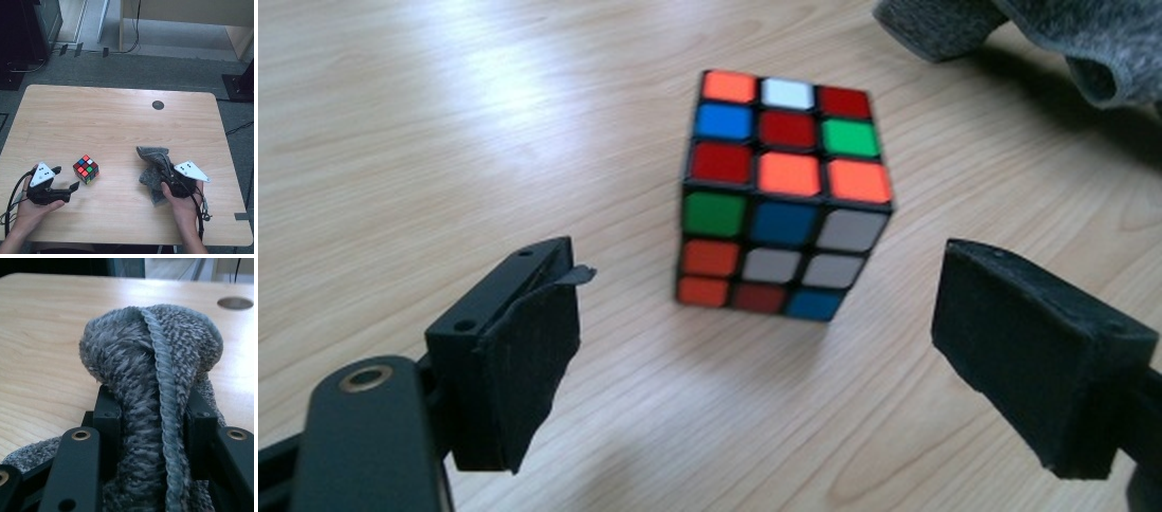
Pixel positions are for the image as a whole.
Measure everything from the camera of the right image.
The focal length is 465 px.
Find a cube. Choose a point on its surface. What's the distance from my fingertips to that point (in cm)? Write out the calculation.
Where the fingertips would meet: pixel (749, 287), depth ~ 11.4 cm
Cube: pixel (781, 192), depth ~ 11.8 cm
Forward = object depth - fingertip depth = 11.8 - 11.4 = 0.4 cm
Right of the fingertips ~ 0.9 cm
Down from the fingertips ~ -2.3 cm
Distance = sqrt(forward**2 + right**2 + down**2) = sqrt(0.4**2 + 0.9**2 + (-2.3)**2) = 2.5 cm
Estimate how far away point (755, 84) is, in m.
0.15
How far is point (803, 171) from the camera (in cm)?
12.3
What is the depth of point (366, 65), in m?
0.23
